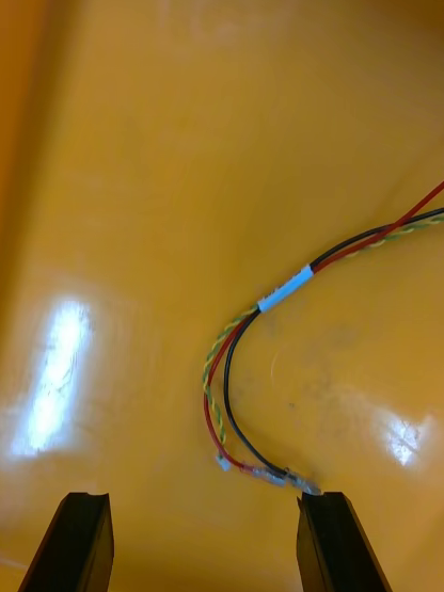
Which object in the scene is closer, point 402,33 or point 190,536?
point 402,33

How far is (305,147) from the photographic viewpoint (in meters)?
0.150

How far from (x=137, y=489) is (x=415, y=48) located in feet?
0.677

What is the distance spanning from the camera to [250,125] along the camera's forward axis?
0.147 metres

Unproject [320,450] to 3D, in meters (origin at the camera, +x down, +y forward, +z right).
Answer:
(0.069, 0.188, 0.044)

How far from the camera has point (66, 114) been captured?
143 mm

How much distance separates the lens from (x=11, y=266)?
0.518 ft

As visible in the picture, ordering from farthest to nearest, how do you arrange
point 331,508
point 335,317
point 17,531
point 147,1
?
1. point 17,531
2. point 335,317
3. point 147,1
4. point 331,508

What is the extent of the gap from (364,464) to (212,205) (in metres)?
0.134

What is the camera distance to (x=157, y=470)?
0.189 meters

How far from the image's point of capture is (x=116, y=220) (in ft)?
0.508

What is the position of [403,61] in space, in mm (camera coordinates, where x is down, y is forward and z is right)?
(-79, 143, 61)

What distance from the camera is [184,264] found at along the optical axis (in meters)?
0.161

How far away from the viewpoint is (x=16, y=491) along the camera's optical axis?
0.190 m

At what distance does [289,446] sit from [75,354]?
0.332ft

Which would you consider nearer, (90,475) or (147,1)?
(147,1)

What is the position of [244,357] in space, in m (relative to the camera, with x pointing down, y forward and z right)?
(0.025, 0.173, 0.009)

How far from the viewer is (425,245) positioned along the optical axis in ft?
0.531

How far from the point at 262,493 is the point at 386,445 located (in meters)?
0.061

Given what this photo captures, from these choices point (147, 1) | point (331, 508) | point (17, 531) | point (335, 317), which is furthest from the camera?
point (17, 531)

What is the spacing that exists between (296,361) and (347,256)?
0.047 meters

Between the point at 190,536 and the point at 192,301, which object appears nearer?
the point at 192,301

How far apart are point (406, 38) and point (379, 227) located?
6.2 centimetres
